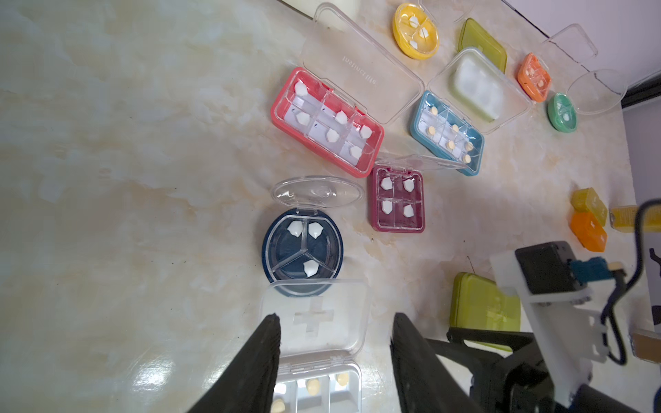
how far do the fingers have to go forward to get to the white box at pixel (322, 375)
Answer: It's 2.1 inches.
